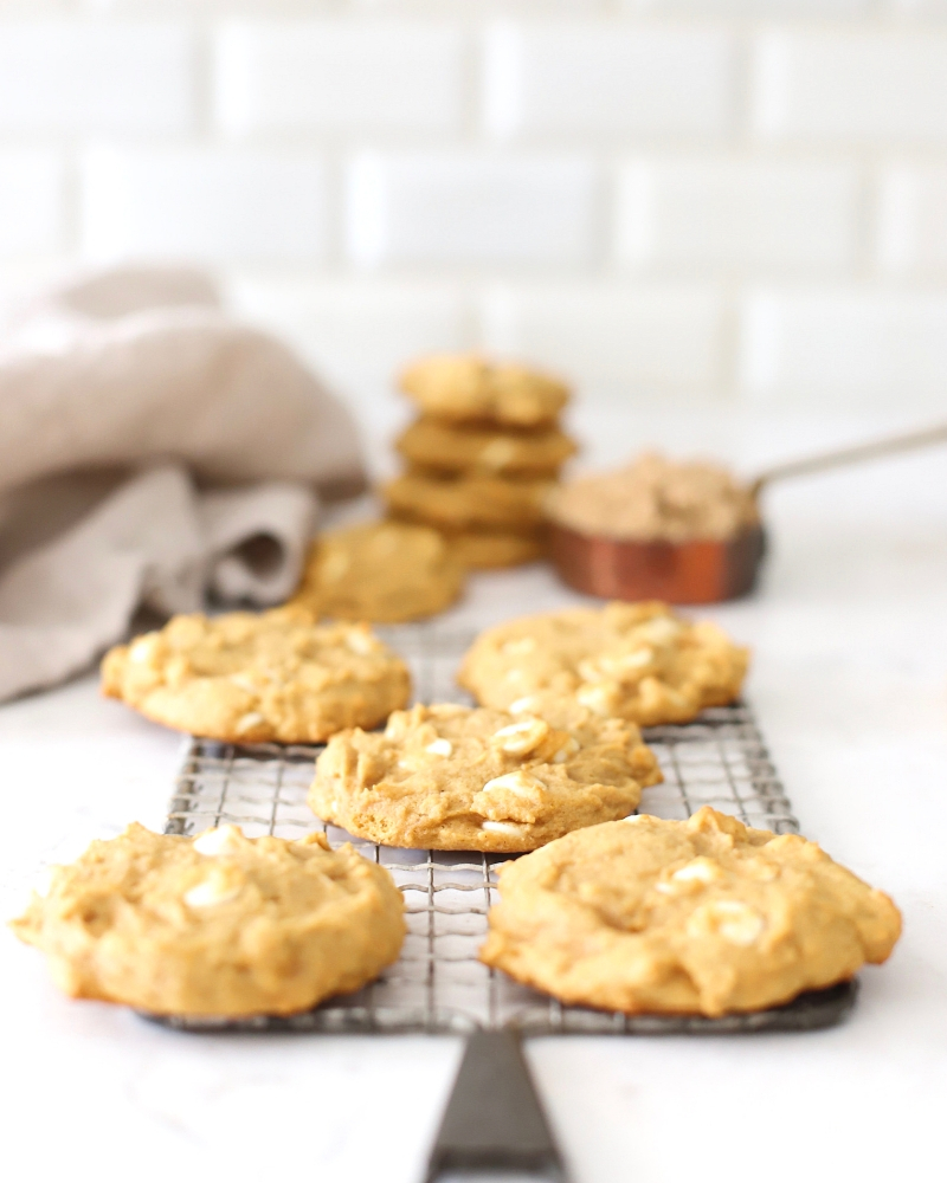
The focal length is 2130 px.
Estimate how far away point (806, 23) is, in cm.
80.7
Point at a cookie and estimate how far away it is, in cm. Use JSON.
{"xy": [683, 919], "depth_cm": 40.1}
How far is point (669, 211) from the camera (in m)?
0.839
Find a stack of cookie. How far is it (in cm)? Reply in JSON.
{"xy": [480, 456], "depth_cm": 66.0}
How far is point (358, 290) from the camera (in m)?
0.853
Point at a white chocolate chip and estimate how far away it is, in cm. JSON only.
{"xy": [728, 922], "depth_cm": 39.9}
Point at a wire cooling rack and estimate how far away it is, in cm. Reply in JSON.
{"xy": [469, 877], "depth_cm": 44.6}
